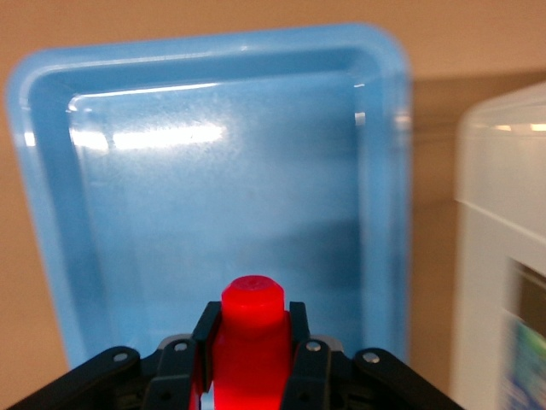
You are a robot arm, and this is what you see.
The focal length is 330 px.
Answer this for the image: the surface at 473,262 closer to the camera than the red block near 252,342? no
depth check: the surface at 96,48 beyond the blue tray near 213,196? no
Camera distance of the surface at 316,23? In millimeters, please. 230
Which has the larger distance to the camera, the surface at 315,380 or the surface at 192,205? surface at 192,205
